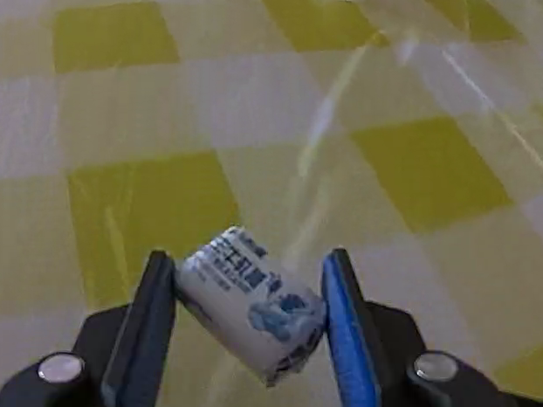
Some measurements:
### Give a pixel on the plastic-covered yellow-checked tablecloth, and its distance along the optical axis in cm.
(113,31), 24.8 cm

### Please check if the small crinkly white-and-blue packet's width goes beyond 4.7 cm. Yes or no?
No.

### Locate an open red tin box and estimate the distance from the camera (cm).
I can't tell, because I don't see any open red tin box.

